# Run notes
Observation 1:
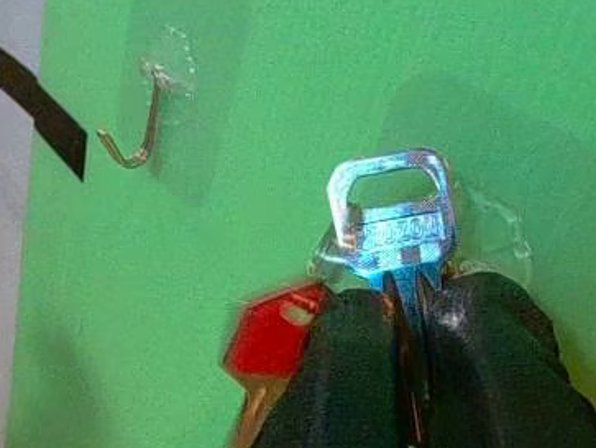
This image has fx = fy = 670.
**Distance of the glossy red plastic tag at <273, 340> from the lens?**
0.115 metres

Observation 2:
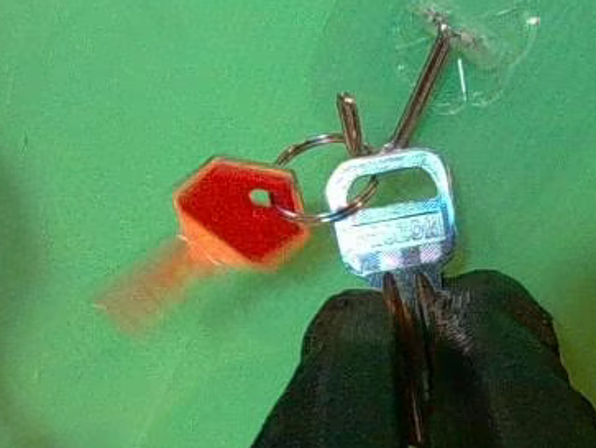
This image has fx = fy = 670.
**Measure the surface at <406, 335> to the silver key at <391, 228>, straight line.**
0.017 metres

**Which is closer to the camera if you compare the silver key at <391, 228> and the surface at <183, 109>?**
the silver key at <391, 228>

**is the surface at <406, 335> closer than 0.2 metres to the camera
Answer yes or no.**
yes

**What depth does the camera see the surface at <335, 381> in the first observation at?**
0.073 metres

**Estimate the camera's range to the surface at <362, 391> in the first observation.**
0.072 metres

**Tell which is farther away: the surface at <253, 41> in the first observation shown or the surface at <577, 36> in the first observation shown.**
the surface at <253, 41> in the first observation shown

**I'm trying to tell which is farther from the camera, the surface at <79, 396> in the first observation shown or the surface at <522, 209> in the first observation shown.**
the surface at <79, 396> in the first observation shown

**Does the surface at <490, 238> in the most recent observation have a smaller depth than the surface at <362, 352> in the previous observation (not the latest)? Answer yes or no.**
no

